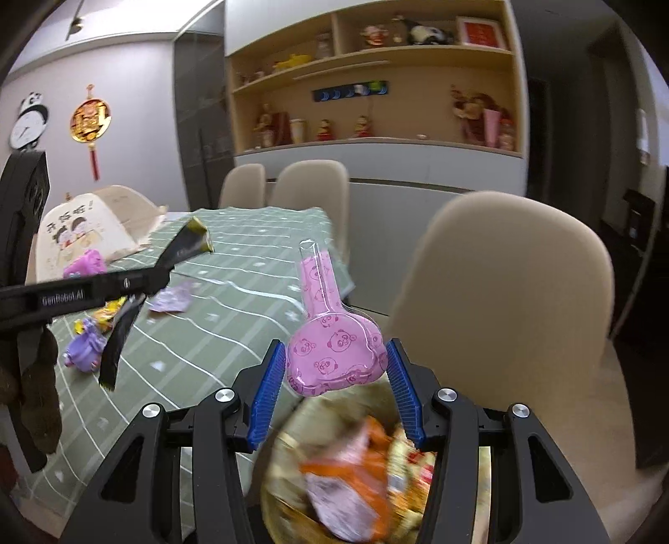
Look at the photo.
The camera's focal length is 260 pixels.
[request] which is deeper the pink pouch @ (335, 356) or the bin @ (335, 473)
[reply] The bin.
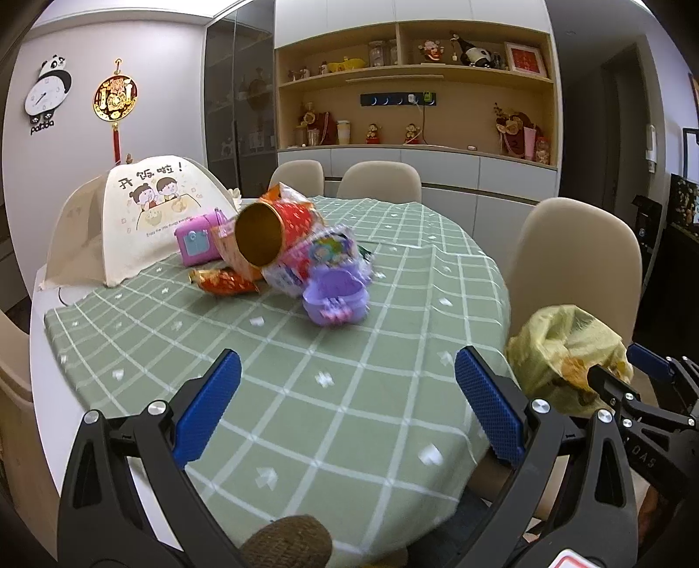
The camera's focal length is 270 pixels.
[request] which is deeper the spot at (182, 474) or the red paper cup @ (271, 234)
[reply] The red paper cup @ (271, 234).
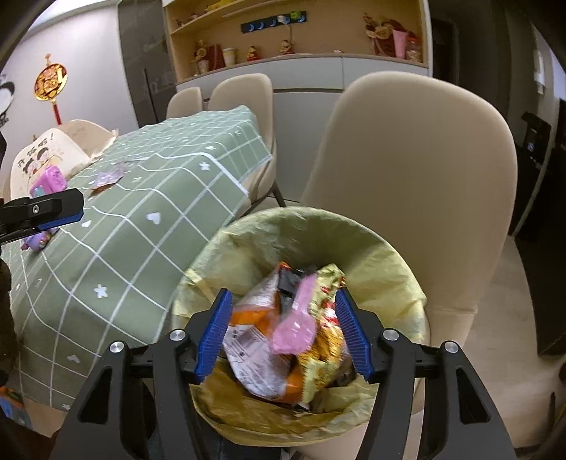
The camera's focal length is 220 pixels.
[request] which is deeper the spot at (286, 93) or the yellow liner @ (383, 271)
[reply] The spot at (286, 93).
